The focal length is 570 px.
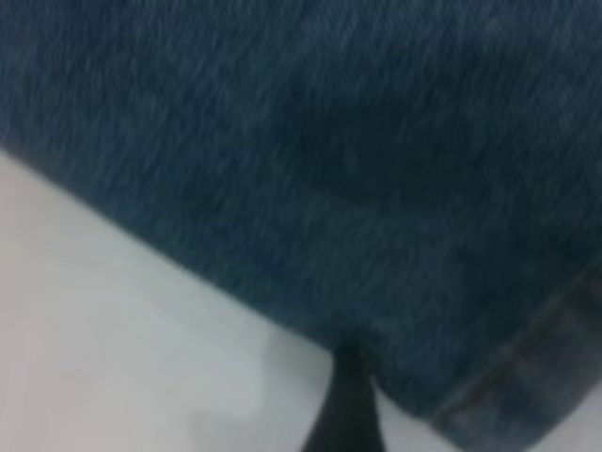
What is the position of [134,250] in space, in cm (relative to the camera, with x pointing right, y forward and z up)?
(-3.5, 12.5, -0.4)

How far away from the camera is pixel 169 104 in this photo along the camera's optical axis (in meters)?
0.106

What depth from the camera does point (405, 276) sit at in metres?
0.113

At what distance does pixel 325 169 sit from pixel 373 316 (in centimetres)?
3.1

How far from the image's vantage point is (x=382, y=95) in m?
0.107

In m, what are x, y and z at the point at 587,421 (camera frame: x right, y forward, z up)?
(0.064, 0.127, -0.042)

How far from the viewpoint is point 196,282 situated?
12.6 cm

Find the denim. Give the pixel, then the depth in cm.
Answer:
(330,160), 10.9 cm

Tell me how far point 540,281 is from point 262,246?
5.5cm

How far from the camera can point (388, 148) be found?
109mm

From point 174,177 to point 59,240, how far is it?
0.035m

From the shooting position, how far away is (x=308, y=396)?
0.430 ft

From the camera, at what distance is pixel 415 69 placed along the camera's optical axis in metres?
0.105

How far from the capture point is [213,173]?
108 mm

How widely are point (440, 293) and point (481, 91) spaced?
3.9 cm
